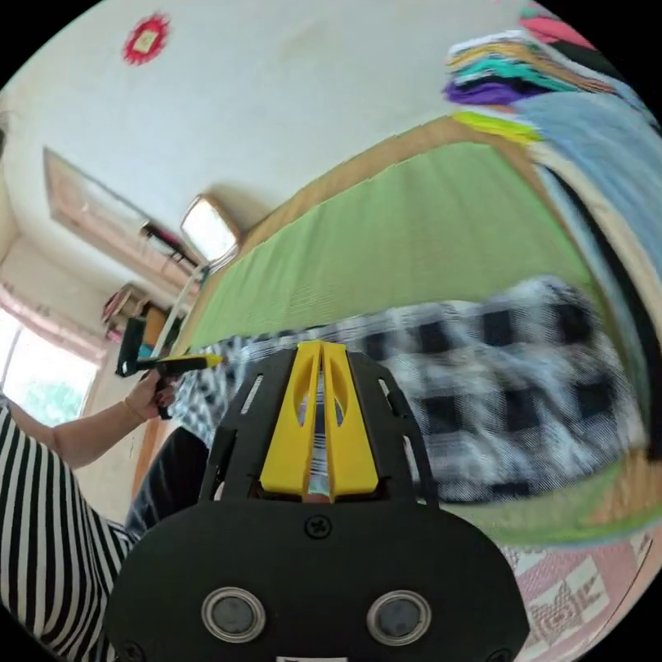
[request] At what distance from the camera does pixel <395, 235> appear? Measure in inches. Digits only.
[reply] 14.7
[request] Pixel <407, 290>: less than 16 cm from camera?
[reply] No.
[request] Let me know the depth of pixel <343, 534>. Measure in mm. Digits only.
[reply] 39
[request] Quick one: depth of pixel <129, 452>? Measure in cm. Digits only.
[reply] 188.5
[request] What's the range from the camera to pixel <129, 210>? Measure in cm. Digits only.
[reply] 99.4
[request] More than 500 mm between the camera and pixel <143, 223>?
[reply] Yes.
